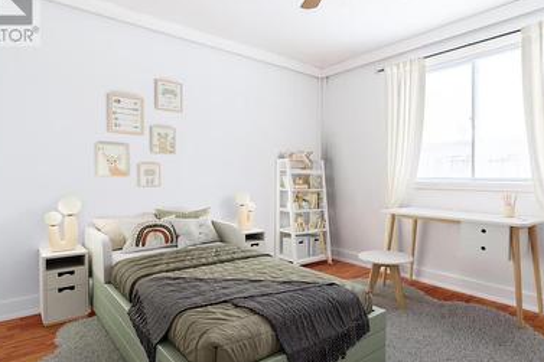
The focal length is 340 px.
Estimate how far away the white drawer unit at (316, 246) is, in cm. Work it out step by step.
Edges: (316, 235), (316, 256)
Real size: about 26.9 cm
Apparent size = 256 - 235 = 21 px
Depth = focal length * real size / apparent size = 340 * 26.9 / 21 = 435.5 cm
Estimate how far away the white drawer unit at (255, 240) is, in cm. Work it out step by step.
Edges: (256, 228), (256, 250)
Real size: about 22.4 cm
Apparent size = 250 - 228 = 22 px
Depth = focal length * real size / apparent size = 340 * 22.4 / 22 = 346.2 cm
